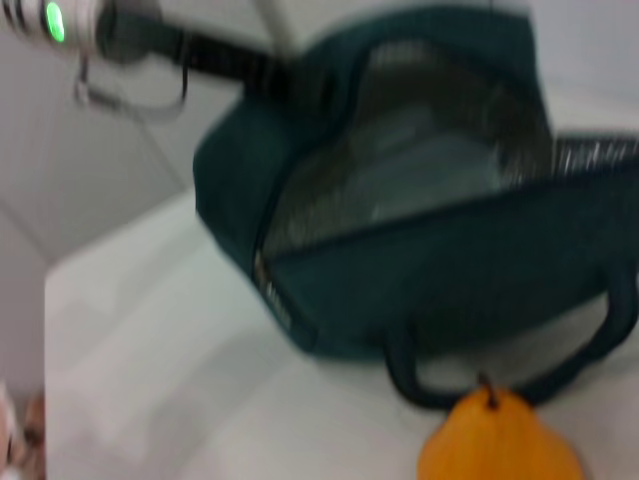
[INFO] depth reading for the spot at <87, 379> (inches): 22.4
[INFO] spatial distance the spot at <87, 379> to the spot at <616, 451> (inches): 17.6
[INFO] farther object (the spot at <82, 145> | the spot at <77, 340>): spot at <82, 145>
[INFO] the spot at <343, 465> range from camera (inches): 14.6
